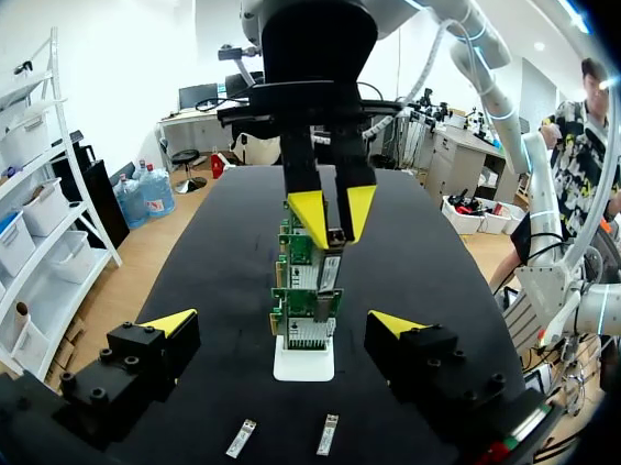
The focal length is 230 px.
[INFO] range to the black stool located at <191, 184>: 92 inches
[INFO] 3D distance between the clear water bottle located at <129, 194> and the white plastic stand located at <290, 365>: 76 inches
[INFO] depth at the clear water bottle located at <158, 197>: 72 inches
